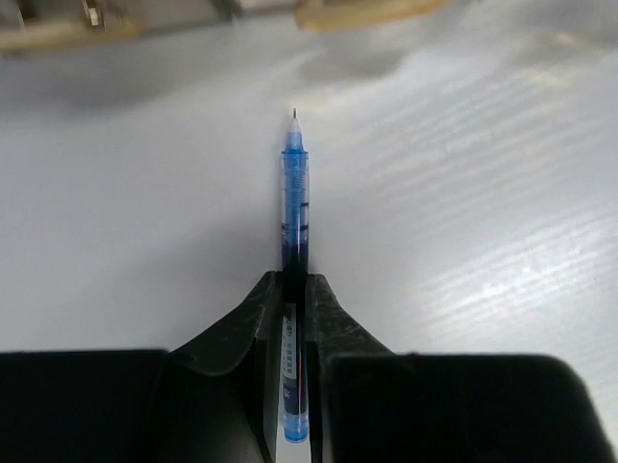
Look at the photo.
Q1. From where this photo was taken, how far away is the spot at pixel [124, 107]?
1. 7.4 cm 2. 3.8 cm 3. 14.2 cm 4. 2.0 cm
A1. 3

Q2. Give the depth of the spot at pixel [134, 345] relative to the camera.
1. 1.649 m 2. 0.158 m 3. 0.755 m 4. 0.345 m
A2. 2

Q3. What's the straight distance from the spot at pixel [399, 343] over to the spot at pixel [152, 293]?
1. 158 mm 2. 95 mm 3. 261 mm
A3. 2

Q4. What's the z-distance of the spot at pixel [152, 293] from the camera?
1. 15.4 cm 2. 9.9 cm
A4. 1

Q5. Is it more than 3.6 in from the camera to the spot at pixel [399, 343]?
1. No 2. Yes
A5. 2

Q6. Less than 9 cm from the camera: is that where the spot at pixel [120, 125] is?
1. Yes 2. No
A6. 2

